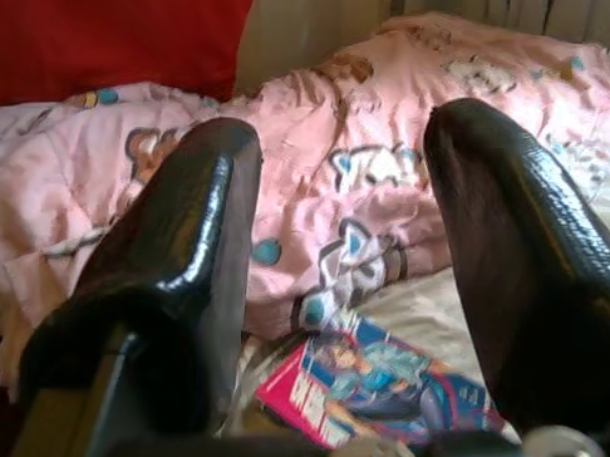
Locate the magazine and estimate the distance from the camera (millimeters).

(373, 386), 521 millimetres

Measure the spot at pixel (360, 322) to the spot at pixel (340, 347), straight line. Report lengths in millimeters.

43 millimetres.

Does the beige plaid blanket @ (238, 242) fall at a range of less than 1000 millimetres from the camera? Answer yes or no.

I can't spot any beige plaid blanket.

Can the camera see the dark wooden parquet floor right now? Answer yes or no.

No.

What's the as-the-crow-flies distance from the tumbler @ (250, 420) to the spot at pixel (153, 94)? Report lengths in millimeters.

I can't answer that: there isn't a tumbler in the photo.

